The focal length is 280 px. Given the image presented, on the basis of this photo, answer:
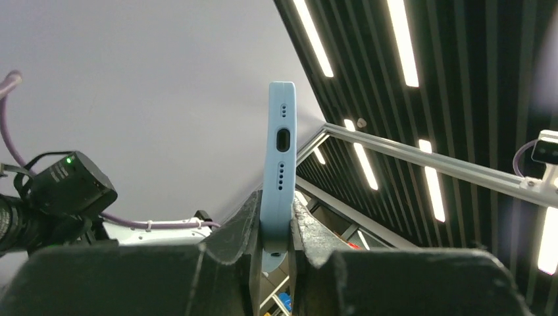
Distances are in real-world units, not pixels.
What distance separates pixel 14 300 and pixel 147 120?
0.745m

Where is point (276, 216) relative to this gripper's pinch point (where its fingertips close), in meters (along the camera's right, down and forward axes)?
(0.001, 0.003, -0.039)

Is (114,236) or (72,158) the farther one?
(114,236)

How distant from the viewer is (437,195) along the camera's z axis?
270.3 centimetres

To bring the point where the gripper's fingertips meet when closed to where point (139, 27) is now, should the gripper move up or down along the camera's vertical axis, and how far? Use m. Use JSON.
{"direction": "up", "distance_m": 0.318}

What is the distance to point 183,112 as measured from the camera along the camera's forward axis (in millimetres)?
741

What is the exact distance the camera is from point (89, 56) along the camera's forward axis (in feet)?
1.971

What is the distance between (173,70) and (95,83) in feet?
0.563

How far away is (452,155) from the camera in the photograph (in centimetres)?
224.4

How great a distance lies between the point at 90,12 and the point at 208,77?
27.5 centimetres

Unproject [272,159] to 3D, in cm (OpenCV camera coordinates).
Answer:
(-0.3, -0.1, 11.8)

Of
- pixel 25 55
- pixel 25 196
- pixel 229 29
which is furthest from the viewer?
pixel 229 29

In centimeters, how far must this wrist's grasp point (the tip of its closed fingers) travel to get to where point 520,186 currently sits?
59.0

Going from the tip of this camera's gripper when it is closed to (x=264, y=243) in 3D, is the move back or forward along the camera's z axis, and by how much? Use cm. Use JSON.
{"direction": "back", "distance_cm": 3.8}

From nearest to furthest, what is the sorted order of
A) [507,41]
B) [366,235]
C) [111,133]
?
1. [111,133]
2. [507,41]
3. [366,235]

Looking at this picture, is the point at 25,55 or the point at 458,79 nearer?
the point at 25,55

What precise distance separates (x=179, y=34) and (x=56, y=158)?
1.313 ft

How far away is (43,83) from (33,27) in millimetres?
105

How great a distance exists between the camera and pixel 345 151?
3.601 m

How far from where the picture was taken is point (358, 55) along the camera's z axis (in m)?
2.376

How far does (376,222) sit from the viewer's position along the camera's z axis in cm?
396.6

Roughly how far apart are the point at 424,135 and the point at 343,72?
92.3 cm

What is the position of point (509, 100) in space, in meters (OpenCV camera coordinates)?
(1.391, -0.367, 1.696)

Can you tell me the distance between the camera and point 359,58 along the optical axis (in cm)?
238.9

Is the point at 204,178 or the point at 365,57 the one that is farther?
the point at 365,57

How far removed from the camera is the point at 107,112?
0.652 metres

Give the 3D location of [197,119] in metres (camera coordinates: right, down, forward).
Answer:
(-0.225, -0.112, 0.765)
